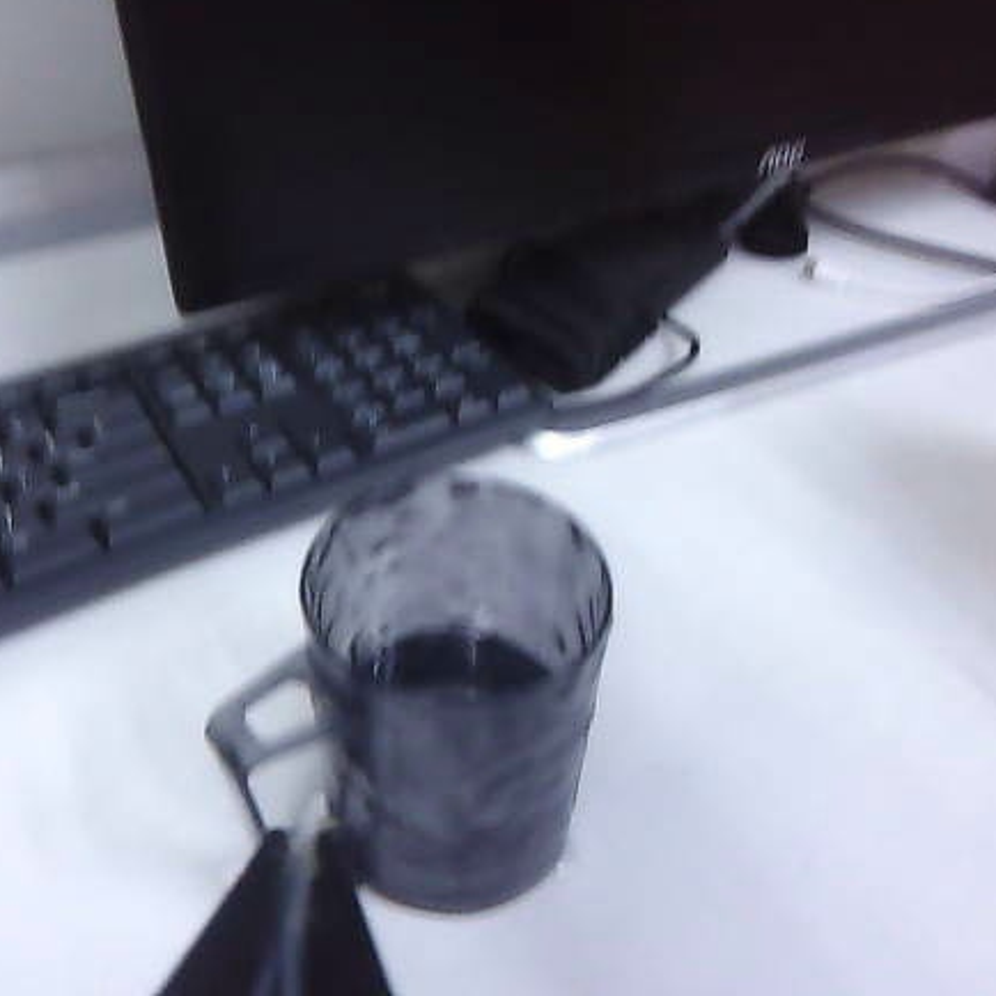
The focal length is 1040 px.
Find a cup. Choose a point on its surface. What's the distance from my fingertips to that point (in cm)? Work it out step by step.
Where the fingertips would meet: at (305, 865), depth ≈ 9.5 cm
Cup: at (457, 595), depth ≈ 29.3 cm
Ahead = object depth − fingertip depth = 29.3 − 9.5 = 19.8 cm
Right of the fingertips ≈ 2.3 cm
Down from the fingertips ≈ 0.4 cm
Distance = √(ahead² + right² + down²) = √(19.8² + 2.3² + 0.4²) = 19.9 cm
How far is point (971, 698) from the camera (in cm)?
33.8
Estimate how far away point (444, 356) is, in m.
0.452
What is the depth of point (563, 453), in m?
0.436
